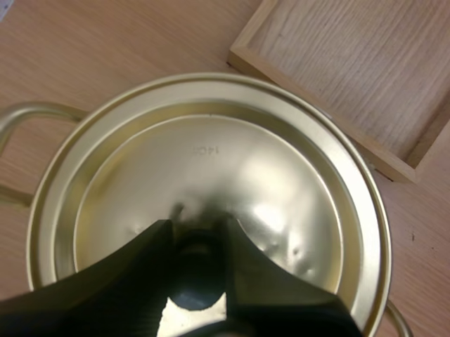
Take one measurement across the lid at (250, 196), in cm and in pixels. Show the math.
Real size ≈ 16.2 cm
Endpoints: (48, 169), (384, 214)
Size in pixels = √((384 - 48)² + (214 - 169)²) = 339 px
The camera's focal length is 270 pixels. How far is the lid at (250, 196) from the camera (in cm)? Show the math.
Depth = focal length · real size / size in pixels = 270 · 16.2 / 339 = 12.9 cm
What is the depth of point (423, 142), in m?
0.200
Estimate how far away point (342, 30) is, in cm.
19.8
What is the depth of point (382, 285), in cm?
12.8
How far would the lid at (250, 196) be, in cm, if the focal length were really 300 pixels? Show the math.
Depth = focal length · real size / size in pixels = 300 · 16.2 / 339 = 14.3 cm
